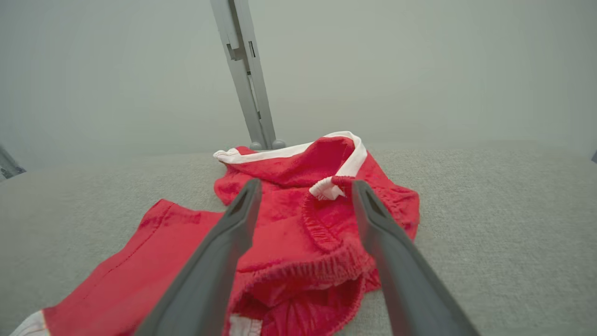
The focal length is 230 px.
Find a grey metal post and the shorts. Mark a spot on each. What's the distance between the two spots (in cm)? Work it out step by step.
Grey metal post: pixel (243, 74), depth ≈ 57.9 cm
Shorts: pixel (289, 224), depth ≈ 19.4 cm
Gap in the image plane ≈ 31.2 cm
Depth gap = 57.9 - 19.4 = 38.5 cm
Distance = √(gap in the image plane² + depth gap²) = √(31.2² + 38.5²) = 49.6 cm
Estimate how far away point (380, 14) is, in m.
0.475
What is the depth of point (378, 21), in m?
0.483
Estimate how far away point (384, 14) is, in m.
0.474
